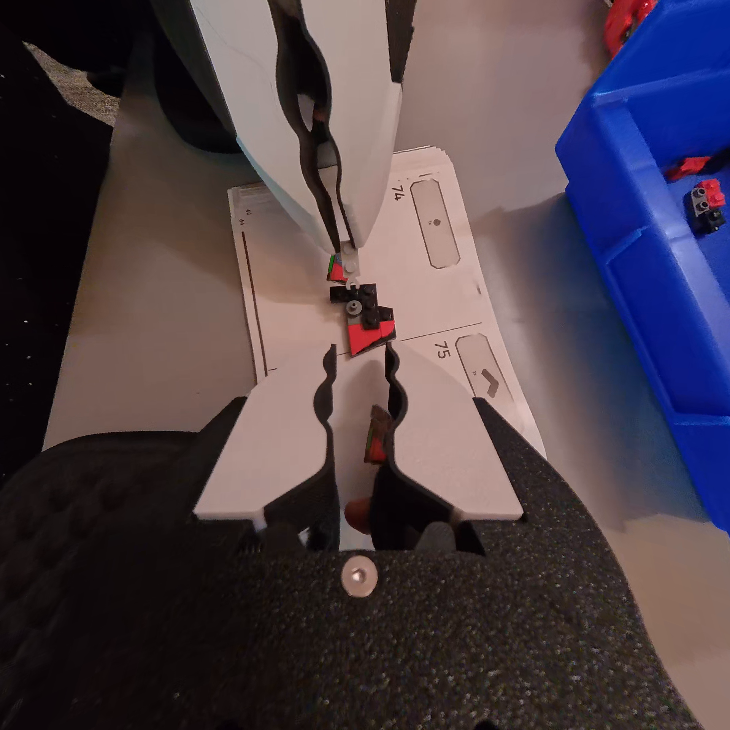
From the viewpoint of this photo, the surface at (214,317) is 16.8 cm away.
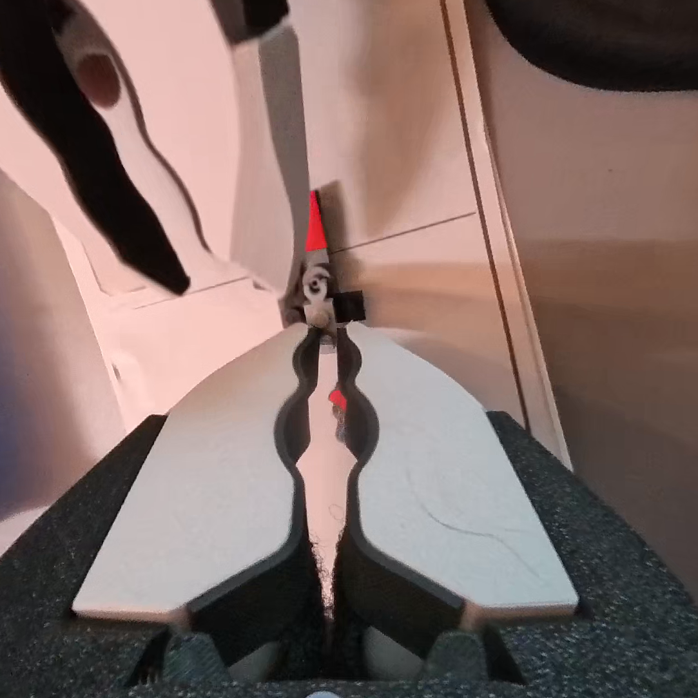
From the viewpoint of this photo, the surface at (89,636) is 5.9 cm away.
